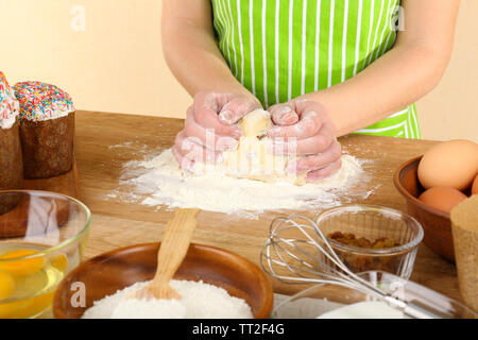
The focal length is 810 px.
Give an estimate of the overall length of the easter cake near (46, 129).
12.1 cm.

In the real world, how long is the pile of flour near (237, 191)?
34.6 cm.

How wide must the gripper open to fit around the easter cake near (46, 129)?
6.8 cm.

The metal whisk width?
5.1 cm.

Work out whether the easter cake near (46, 129) or the metal whisk is the more distant one.
The easter cake.

How long does the wooden bowl near (144, 269) measure from end to end?
19.5 cm.

What is the length of the small glass bowl near (373, 232) at its widest or tallest, whichever is longer?
11.4 cm.

Pick the farther one: the wooden spoon or the pile of flour near (237, 191).
The pile of flour.

